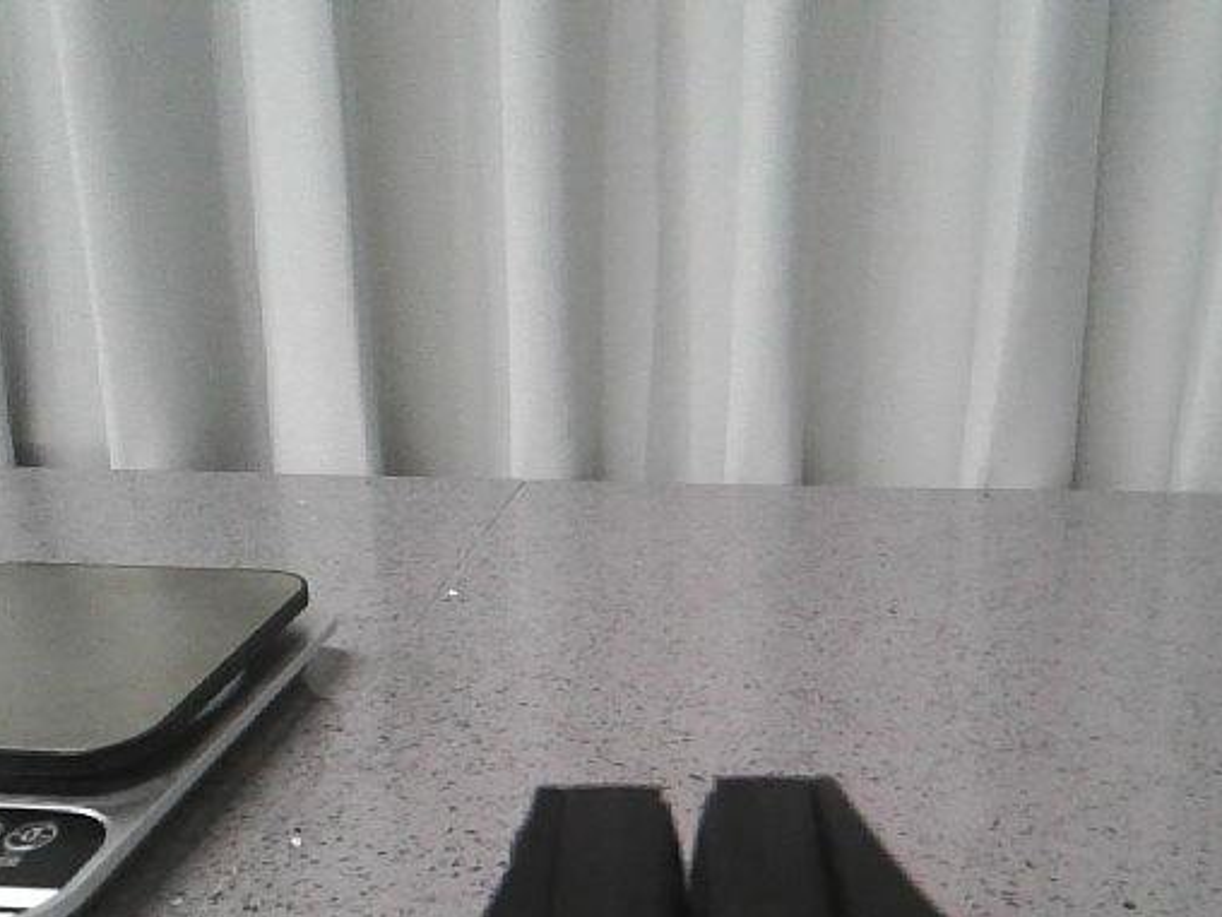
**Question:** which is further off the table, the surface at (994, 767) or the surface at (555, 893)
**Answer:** The surface at (555, 893) is higher.

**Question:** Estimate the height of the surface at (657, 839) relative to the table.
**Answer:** Its height is 0.130 m.

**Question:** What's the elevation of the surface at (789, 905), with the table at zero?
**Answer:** It's 0.129 m up.

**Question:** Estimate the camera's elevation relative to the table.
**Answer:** The camera is at 0.182 m.

